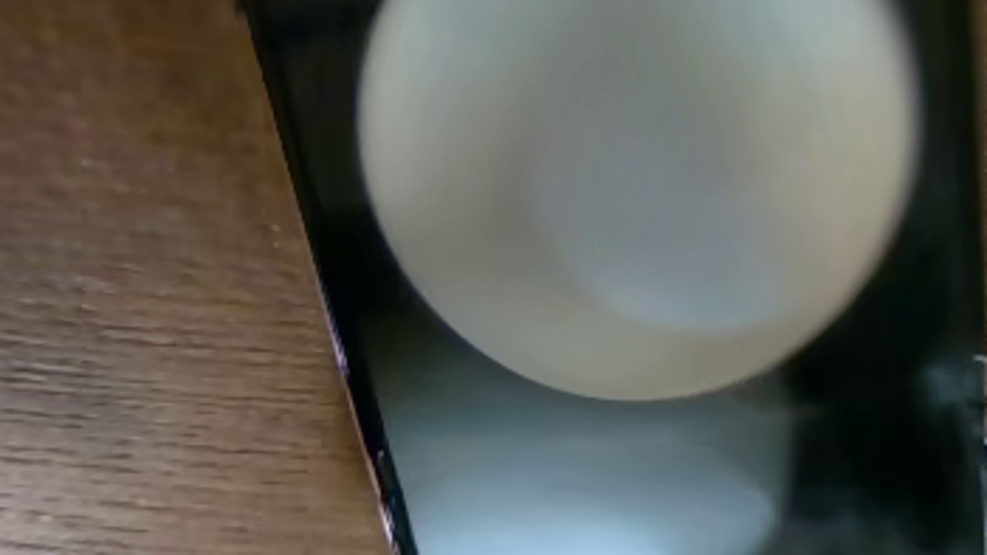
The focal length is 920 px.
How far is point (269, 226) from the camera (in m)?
0.105
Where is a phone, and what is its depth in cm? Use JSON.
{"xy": [666, 502], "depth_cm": 11.2}
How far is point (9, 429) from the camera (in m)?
0.112
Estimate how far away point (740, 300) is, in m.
0.105
